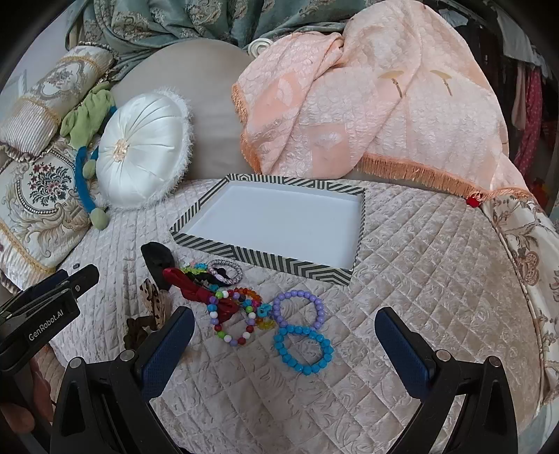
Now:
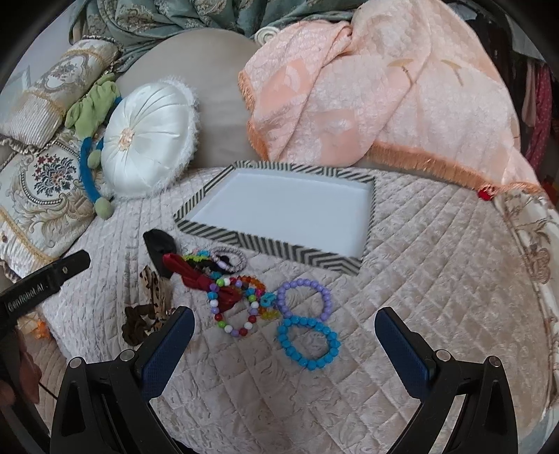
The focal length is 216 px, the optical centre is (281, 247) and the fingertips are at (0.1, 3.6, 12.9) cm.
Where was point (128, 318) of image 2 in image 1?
[129, 329]
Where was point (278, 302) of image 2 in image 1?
[274, 312]
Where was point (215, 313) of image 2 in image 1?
[214, 324]
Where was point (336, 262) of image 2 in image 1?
[328, 273]
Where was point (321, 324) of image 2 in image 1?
[314, 332]
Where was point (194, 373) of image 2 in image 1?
[196, 381]
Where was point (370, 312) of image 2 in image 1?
[360, 320]
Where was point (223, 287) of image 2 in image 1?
[222, 300]
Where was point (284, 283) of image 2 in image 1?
[279, 294]
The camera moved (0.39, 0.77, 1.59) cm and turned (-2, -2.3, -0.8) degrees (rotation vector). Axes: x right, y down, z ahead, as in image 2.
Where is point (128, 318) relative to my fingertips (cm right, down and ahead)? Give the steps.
In image 1: (129, 329)
Lens distortion: noticeable, but triangulation still works here
Without the rotation = (129, 329) rotated by (2, 2.3, 0.8) degrees = (142, 316)
Parallax in x = 142 - 128 = 14 px
Pixels from centre = 142 - 281 = -139 px
Depth = (focal length × move right - pixels from centre × move ahead) / parallax = (216 × 0.39 - (-139) × 1.59) / 14 = (84.24 - (-221.01)) / 14 = 305.25 / 14 = 21.8 cm
Right of the camera ≈ -20.0 cm
Down from the camera ≈ 9.2 cm
Offset = (right, down, depth) - fingertips = (-20.0, 9.2, 21.8) - (0.1, 3.6, 12.9) = (-20.1, 5.6, 8.9) cm
Would closing now pinch that exact spot? no
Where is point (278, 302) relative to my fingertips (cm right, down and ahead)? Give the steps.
In image 1: (274, 312)
Lens distortion: small
Without the rotation = (274, 312) rotated by (2, 2.3, 0.8) degrees = (282, 304)
Parallax in x = 282 - 278 = 4 px, too small to triangulate
Depth ≈ 25.2 cm
Right of the camera = (x - centre x) × depth / focal length = (278 - 281) × 25.2 / 216 = -0.3 cm
Down from the camera = (y - centre y) × depth / focal length = (302 - 247) × 25.2 / 216 = 6.4 cm
Offset = (right, down, depth) - fingertips = (-0.3, 6.4, 25.2) - (0.1, 3.6, 12.9) = (-0.4, 2.8, 12.3) cm
Would closing now pinch that exact spot? no
